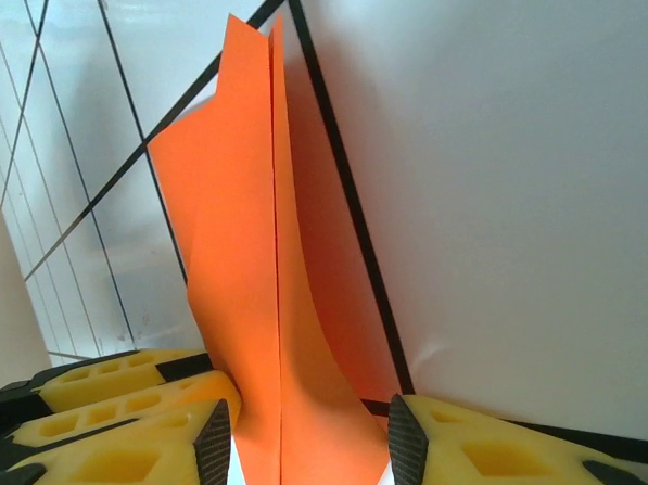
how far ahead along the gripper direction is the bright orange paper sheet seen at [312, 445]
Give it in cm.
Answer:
Approximately 1.2 cm.
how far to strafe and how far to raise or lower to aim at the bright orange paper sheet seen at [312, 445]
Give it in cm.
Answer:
0.1 cm to the right / 2.3 cm down.
